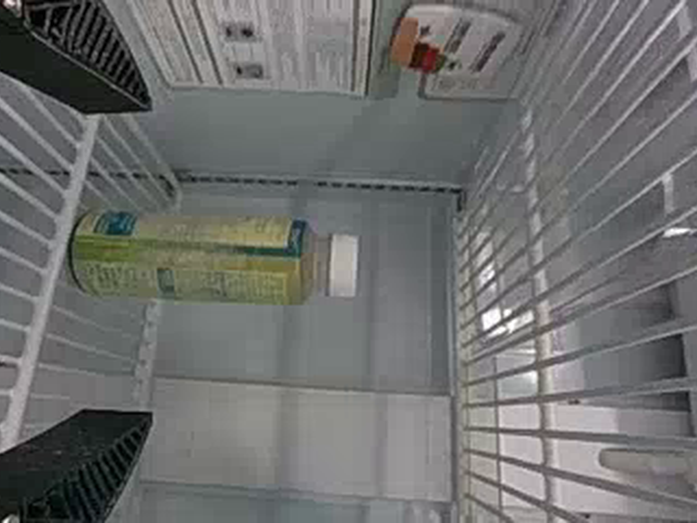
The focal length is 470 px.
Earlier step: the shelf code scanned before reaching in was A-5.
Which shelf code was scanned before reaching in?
A-5
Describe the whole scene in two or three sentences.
A bottle with a yellow-green label and a white cap is seen among white wire racks, in what looks like the inside of a fridge or display cooler. Two black ridged gripper fingers are visible at the left edge. Printed labels or notices are on the pale surface at the top.
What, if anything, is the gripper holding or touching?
Nothing; its jaws are open
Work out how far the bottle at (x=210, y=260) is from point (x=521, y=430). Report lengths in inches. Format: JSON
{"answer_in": 8.0}
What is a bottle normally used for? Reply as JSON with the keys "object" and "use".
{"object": "bottle", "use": "holding liquid"}
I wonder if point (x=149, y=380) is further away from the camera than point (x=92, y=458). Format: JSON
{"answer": true}
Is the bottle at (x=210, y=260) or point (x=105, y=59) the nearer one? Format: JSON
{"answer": "point (x=105, y=59)"}
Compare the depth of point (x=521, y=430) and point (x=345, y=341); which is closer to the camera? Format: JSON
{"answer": "point (x=521, y=430)"}
